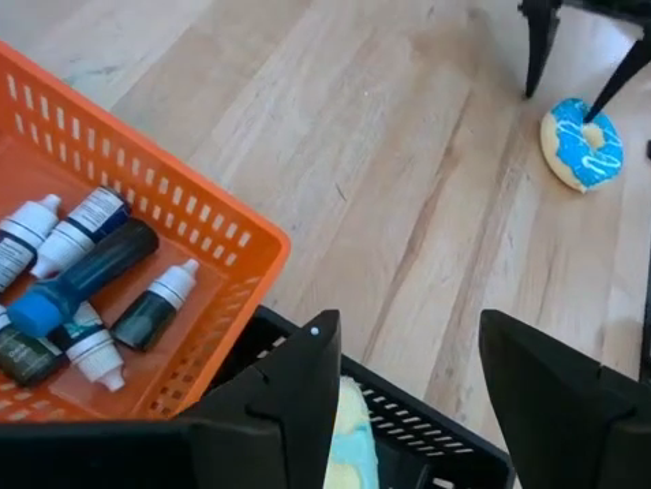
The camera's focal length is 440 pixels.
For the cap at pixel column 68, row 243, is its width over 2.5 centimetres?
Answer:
No
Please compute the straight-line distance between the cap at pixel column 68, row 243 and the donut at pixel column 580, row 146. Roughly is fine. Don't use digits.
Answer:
Thirty-six centimetres
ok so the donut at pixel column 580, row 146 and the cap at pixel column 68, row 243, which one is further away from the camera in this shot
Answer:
The donut
